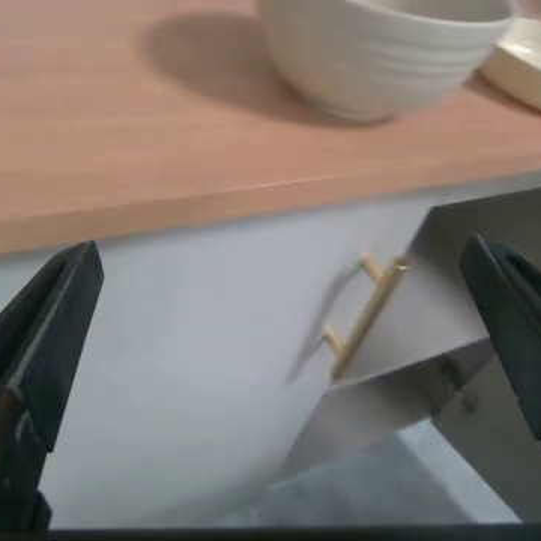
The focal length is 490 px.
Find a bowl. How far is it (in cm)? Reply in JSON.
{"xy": [374, 57], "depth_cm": 23.9}
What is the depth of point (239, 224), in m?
0.268
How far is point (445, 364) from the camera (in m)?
0.857
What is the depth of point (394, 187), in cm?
27.7
